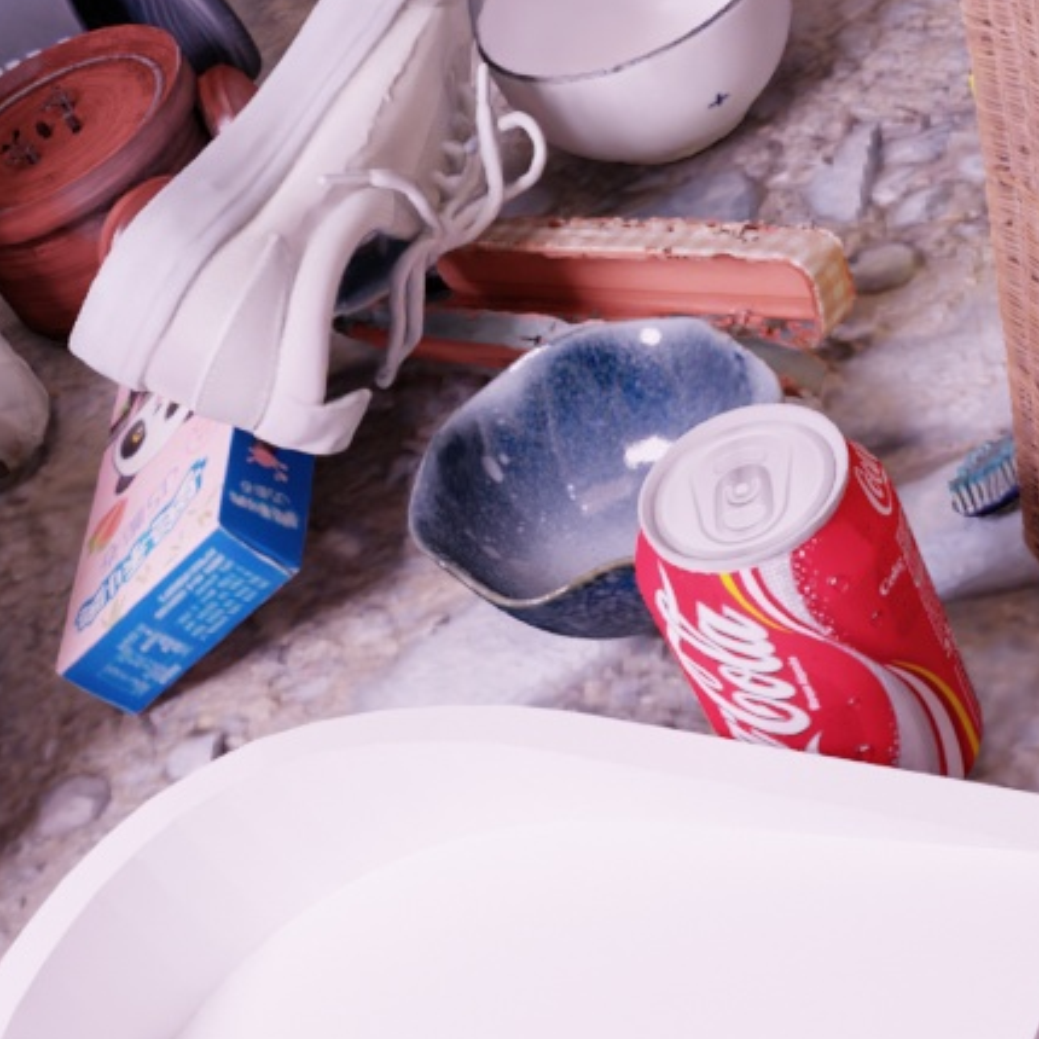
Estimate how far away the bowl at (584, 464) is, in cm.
63.5
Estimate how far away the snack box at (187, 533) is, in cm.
71.7
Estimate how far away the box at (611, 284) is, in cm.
71.5
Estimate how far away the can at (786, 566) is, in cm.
53.9
